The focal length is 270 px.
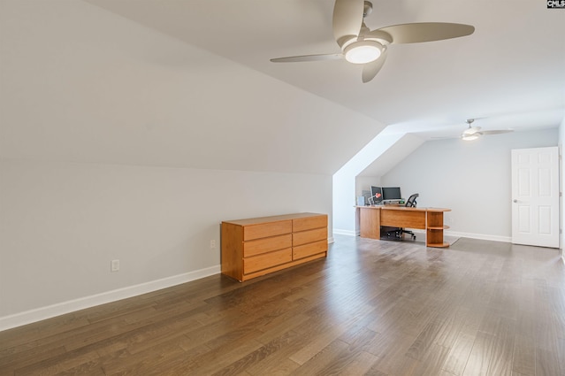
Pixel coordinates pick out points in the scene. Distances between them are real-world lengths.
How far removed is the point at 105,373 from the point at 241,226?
6.47ft

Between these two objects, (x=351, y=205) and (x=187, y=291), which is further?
(x=351, y=205)

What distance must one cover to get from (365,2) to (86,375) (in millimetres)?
3041

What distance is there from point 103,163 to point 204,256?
1695mm

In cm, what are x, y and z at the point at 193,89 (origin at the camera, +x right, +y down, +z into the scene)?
(-90, -98, 272)

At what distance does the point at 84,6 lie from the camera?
1794mm

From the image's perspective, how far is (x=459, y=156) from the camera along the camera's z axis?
22.0ft

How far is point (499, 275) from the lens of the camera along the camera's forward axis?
3812mm

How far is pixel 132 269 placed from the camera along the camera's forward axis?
3.13m

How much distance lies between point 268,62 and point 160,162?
175 cm

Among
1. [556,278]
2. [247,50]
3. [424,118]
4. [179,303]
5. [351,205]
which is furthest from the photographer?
[351,205]

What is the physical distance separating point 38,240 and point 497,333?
4221 millimetres

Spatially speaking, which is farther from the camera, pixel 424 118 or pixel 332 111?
pixel 424 118

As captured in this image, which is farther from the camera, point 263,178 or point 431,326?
point 263,178

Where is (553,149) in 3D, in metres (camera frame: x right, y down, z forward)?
(5.34, -0.77, 5.38)

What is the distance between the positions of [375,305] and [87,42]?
3.45 meters

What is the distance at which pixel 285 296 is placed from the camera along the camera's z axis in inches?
121

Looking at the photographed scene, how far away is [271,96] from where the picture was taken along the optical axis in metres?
3.27

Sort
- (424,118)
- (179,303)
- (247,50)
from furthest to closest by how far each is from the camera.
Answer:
(424,118), (179,303), (247,50)

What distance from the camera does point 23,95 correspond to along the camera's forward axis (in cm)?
212

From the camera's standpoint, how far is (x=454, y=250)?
526 cm

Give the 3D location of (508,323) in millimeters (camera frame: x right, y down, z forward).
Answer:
(2066, 1236, 2490)

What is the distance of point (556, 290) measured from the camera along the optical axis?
325 centimetres
